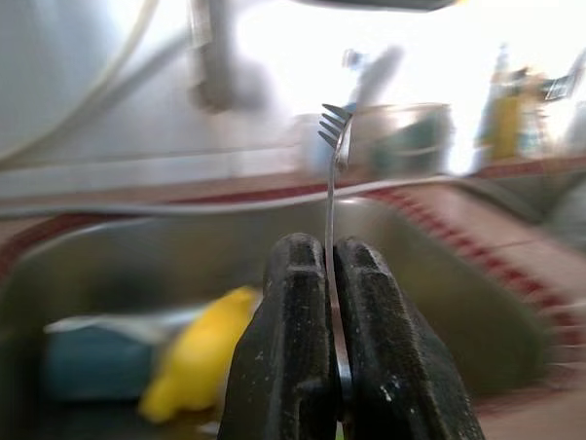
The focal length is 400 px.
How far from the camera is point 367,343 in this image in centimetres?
6.2

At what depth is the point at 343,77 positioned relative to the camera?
450mm

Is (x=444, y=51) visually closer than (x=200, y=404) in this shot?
No

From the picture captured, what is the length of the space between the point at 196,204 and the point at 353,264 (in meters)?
0.390

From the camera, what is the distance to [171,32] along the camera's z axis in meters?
0.445

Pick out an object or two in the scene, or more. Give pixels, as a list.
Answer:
- metal fork (335, 137)

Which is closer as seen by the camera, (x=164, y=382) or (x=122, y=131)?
(x=164, y=382)

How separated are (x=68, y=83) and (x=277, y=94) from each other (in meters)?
0.240

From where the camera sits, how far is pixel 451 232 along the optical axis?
0.386m

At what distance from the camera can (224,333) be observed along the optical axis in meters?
0.356

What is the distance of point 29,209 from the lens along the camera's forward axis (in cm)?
41.4

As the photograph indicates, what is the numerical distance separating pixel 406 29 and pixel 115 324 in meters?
0.505

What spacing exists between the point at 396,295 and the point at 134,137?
18.58 inches

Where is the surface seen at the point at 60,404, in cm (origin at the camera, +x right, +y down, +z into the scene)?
(-21.3, 16.9, 35.9)

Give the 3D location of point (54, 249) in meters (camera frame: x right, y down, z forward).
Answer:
(-0.238, 0.030, 0.392)

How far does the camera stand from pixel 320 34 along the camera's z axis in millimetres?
498

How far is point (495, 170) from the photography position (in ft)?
1.873

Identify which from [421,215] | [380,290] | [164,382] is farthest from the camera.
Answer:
[421,215]
